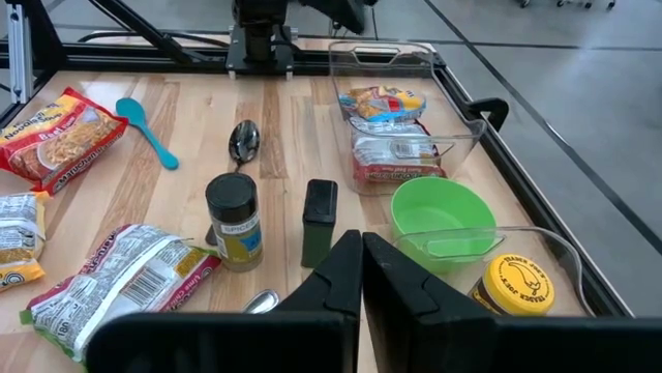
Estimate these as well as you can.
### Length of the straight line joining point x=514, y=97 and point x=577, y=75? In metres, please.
0.92 m.

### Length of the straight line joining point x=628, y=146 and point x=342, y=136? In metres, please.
2.61 m.

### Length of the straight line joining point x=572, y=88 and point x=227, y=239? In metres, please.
3.33 m.

